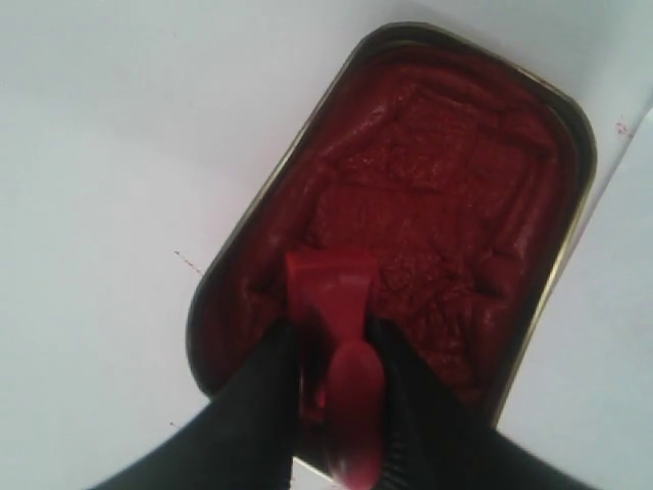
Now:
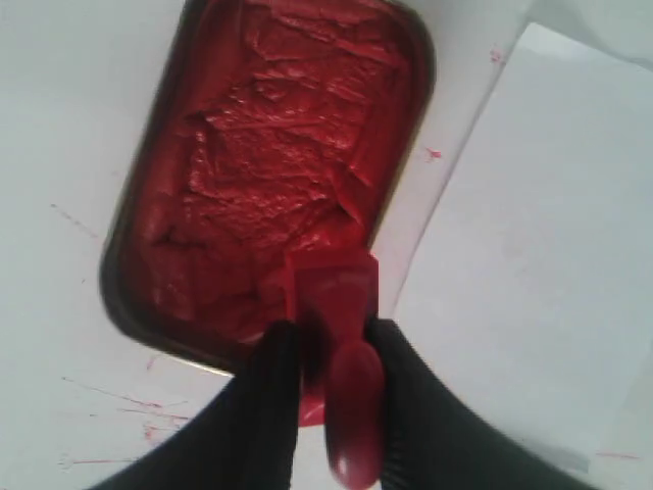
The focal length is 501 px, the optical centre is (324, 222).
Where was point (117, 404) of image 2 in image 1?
hidden
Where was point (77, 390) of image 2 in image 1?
hidden
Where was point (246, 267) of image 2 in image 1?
hidden
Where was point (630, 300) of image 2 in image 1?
out of view
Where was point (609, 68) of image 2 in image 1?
out of view
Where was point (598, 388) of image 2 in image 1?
out of view
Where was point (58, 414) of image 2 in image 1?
hidden
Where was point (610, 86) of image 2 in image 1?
out of view
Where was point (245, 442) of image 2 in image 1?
on the gripper
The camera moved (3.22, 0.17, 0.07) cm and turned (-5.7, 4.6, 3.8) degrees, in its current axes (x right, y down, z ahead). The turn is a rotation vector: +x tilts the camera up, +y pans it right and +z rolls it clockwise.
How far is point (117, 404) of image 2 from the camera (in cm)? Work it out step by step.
Same point in image 1: hidden, so can't triangulate
Estimated depth ≈ 19.3 cm
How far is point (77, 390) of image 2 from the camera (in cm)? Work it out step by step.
Same point in image 1: hidden, so can't triangulate
Estimated depth ≈ 19.2 cm
